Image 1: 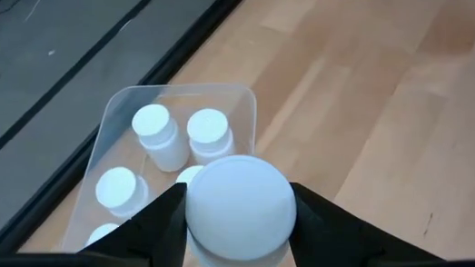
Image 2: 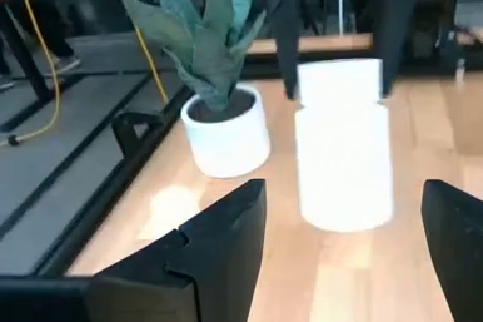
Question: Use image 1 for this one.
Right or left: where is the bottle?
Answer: Left

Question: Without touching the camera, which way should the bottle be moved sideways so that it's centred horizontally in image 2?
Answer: Left

